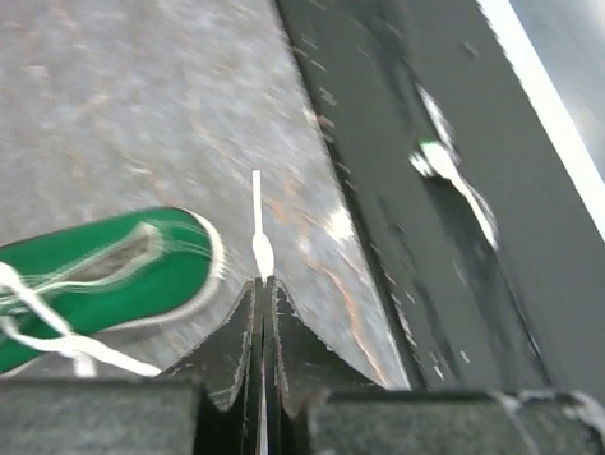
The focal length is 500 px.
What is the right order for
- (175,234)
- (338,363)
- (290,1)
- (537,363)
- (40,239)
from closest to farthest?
(338,363), (175,234), (537,363), (40,239), (290,1)

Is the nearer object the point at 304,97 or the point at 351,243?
the point at 351,243

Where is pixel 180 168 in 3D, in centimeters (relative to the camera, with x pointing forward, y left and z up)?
(32.7, 8.1, 3.9)

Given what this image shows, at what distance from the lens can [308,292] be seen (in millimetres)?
298

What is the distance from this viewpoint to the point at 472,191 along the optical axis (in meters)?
0.290

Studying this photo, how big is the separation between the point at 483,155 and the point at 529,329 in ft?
0.324

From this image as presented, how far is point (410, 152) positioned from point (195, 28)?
174 millimetres

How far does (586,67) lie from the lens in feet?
0.961

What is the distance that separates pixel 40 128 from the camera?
1.157 feet

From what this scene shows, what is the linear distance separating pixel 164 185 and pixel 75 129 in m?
0.084

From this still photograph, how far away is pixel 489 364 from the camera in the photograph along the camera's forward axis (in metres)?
0.272

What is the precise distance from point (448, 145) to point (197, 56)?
178 mm

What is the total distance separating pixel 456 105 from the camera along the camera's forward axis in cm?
30.1

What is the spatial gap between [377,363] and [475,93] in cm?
16.7

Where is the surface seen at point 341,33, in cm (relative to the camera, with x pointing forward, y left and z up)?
(32.6, -2.5, 12.5)

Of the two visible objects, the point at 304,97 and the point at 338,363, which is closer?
the point at 338,363

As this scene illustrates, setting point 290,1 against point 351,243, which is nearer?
point 351,243

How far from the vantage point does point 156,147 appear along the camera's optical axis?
1.094ft

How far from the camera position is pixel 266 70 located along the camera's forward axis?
33.1 cm

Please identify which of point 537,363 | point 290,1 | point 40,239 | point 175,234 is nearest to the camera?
point 175,234

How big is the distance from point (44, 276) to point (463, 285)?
0.232 m

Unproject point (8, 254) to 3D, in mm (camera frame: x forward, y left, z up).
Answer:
(290, 178, -17)

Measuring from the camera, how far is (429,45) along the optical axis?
0.312 m
